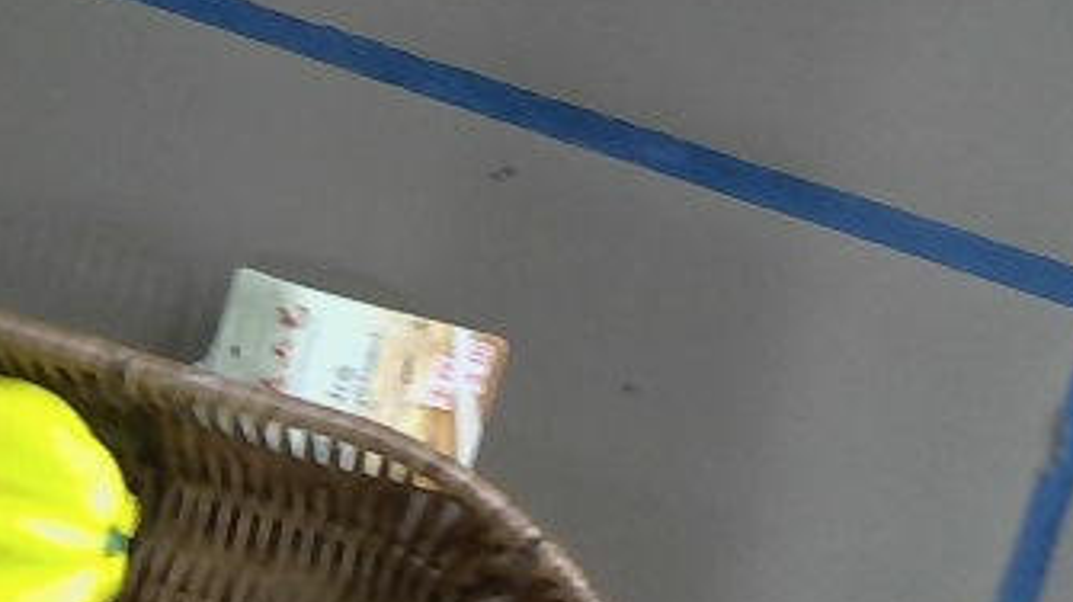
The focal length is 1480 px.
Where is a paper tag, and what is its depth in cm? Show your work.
Pixel: (417, 376)
Edge pixels: (226, 306), (491, 403)
Size in the image = sqrt((491 - 226)**2 + (403 - 306)**2) = 282 px
True size ~ 7.3 cm
Depth = focal length * true size / size in the image = 1480 * 7.3 / 282 = 38.3 cm
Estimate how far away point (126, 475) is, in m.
0.378
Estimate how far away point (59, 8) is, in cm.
39.9
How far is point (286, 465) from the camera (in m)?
0.361
